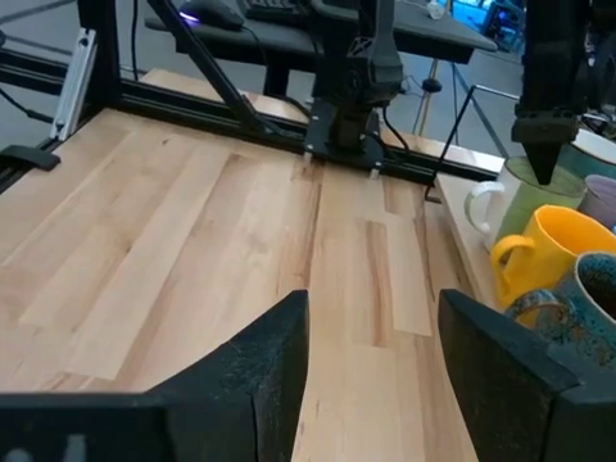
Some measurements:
Which half of the photo would you search to find the handle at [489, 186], left or right?
right
Turning the image 90 degrees counterclockwise, in which half would the handle land, bottom or top?
top
